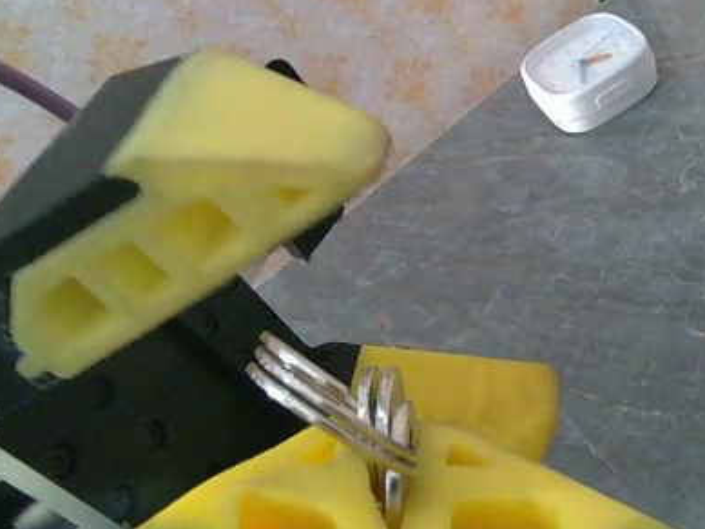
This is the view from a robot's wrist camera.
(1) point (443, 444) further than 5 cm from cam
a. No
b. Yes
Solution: b
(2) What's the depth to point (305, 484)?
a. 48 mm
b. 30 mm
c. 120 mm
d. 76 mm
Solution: d
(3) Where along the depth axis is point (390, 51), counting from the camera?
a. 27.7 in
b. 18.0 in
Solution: a
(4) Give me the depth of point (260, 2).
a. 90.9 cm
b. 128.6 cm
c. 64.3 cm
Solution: c
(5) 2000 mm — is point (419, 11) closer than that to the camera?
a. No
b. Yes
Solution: b
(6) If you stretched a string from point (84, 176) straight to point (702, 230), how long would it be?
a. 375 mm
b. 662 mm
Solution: a
